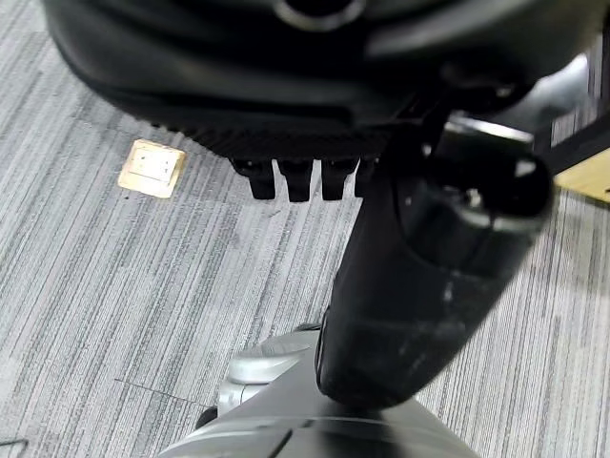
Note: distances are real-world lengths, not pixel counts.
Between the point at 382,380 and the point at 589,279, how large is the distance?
33.10 inches

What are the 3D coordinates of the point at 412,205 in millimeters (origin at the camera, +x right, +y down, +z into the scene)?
(16, -6, 50)

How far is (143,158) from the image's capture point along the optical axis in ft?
2.136

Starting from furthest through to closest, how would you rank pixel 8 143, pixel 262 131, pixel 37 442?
pixel 8 143, pixel 37 442, pixel 262 131

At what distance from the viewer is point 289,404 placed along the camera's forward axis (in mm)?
111

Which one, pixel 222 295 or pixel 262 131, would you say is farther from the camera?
pixel 222 295

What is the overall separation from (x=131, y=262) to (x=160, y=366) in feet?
0.721

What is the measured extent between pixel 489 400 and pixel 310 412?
0.666 m

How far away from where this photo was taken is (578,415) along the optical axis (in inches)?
23.80

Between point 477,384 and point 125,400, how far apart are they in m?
0.700

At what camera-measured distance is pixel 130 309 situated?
58.9 cm

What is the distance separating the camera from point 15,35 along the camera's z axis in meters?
0.696

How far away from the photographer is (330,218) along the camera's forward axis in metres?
0.648

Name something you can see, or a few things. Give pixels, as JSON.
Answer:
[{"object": "brass floor plate", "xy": [152, 168]}]

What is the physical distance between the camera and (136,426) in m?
0.551

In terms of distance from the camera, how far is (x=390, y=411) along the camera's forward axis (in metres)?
0.103

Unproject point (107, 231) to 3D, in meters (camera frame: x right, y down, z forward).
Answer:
(-0.449, -0.020, 0.616)

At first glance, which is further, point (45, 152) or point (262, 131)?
point (45, 152)
